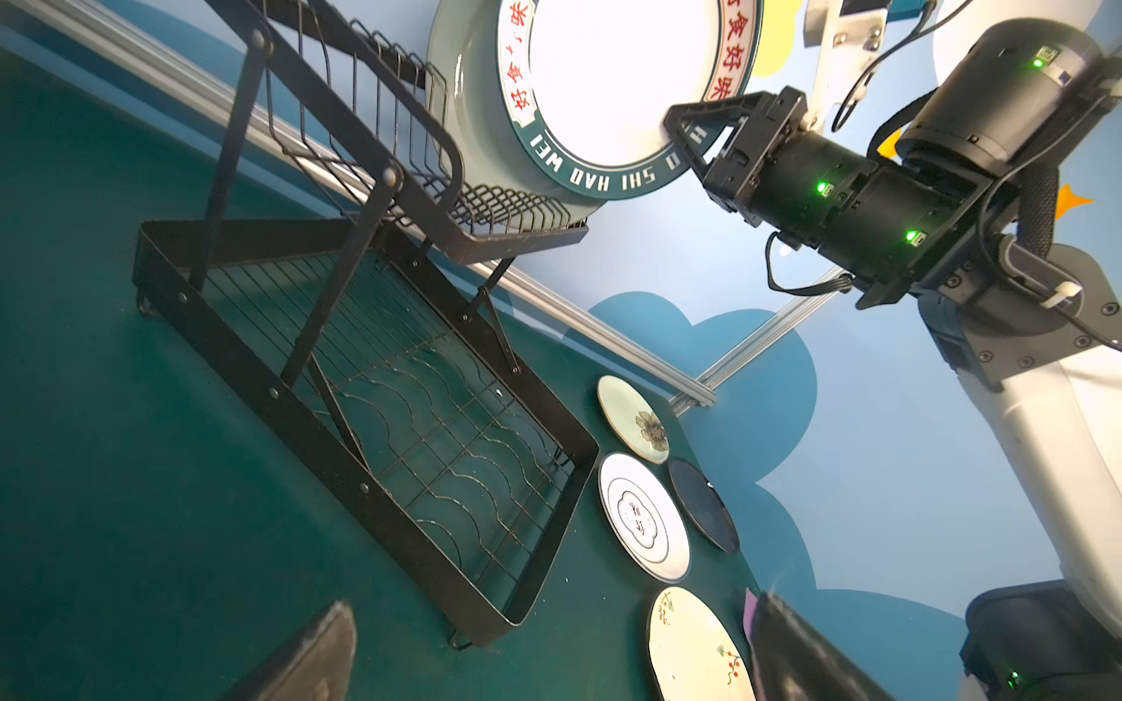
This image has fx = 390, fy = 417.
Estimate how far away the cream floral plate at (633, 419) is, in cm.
73.9
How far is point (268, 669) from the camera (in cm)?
6.5
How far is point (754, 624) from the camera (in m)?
0.090
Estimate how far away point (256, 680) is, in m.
0.063
